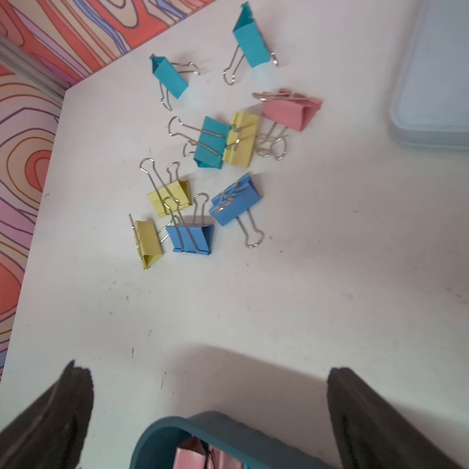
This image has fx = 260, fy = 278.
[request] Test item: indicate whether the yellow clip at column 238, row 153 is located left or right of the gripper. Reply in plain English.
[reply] With the gripper as reference, the yellow clip at column 238, row 153 sits to the right.
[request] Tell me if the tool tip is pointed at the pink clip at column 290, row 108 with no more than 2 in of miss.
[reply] no
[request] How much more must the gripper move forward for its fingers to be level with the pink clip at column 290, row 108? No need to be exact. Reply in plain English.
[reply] Measured along the approach axis, the fingertips are short of the pink clip at column 290, row 108 by 9 in.
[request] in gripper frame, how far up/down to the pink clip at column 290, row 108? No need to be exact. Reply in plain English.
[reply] The gripper's vertical error to the pink clip at column 290, row 108, expressed in its own frame, is 3 in up.
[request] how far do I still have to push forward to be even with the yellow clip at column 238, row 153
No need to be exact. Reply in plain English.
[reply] Along where the gripper points, the separation between its tips and the yellow clip at column 238, row 153 is 9 in.
